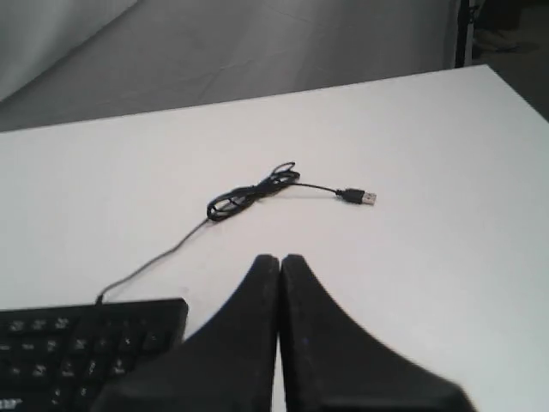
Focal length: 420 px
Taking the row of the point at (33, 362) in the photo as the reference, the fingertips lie above it.
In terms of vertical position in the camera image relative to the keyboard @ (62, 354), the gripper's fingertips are further up.
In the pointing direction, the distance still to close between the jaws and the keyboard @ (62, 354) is 5.7 inches.
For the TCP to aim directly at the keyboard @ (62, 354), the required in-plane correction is 5.9 inches left and 5.6 inches down.
